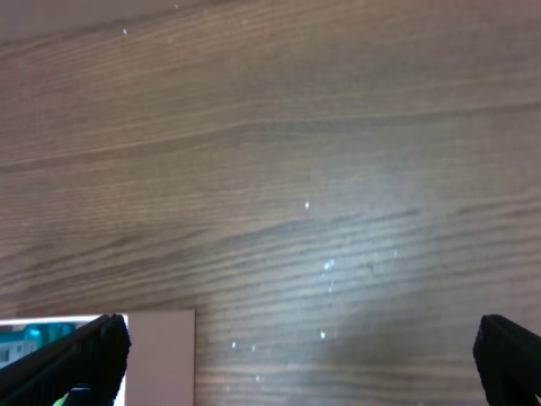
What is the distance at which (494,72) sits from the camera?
0.318m

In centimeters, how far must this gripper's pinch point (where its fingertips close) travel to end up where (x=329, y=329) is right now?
21.9

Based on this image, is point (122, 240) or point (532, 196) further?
point (122, 240)

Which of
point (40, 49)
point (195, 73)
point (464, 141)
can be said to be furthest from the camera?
point (40, 49)

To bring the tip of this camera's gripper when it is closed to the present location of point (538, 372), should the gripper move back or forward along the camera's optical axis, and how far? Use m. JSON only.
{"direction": "back", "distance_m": 0.028}

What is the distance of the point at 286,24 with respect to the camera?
15.01 inches

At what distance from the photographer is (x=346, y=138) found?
1.100 ft

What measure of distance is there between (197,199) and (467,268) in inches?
9.65

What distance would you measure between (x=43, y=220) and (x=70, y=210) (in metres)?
0.032

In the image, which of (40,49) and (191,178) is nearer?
(191,178)

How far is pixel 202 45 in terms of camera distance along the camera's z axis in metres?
0.399

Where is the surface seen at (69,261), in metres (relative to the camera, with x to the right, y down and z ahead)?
(-0.196, 0.057, 0.371)

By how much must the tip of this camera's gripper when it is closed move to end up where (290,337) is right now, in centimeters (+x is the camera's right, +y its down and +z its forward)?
(1.0, 7.8, 20.9)

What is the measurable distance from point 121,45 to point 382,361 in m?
0.423

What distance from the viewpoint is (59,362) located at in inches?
2.88

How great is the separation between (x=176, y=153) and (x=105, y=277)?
136 millimetres

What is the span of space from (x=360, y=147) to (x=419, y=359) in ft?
0.604

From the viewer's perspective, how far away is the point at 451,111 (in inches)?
12.54

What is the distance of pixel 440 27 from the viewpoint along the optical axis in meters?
0.341

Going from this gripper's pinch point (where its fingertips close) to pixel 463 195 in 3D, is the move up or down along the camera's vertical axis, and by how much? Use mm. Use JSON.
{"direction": "up", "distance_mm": 41}

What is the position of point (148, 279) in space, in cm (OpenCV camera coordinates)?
(-11.2, 7.0, 34.7)

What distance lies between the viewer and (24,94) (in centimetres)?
44.0

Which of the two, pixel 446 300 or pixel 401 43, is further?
pixel 401 43

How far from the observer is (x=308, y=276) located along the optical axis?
313 mm

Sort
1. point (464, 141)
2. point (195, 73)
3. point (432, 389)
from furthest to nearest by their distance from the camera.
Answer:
1. point (195, 73)
2. point (464, 141)
3. point (432, 389)

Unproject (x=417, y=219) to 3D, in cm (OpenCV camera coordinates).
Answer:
(12.5, 1.4, 30.3)

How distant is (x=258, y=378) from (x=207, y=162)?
200 mm
